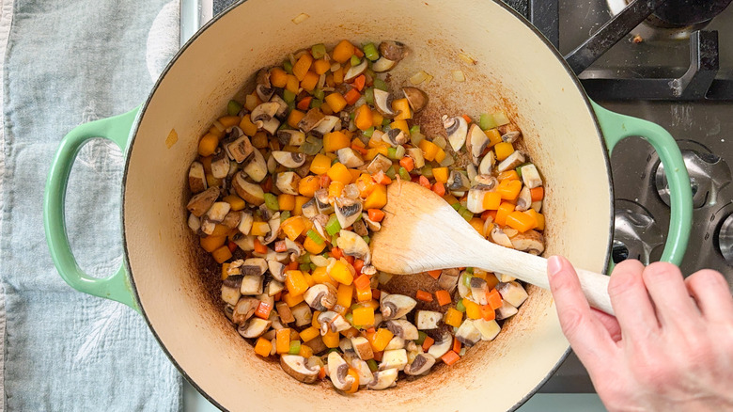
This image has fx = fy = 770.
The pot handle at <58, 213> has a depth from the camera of 0.417 metres.
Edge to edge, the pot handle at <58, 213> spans 0.054 metres.
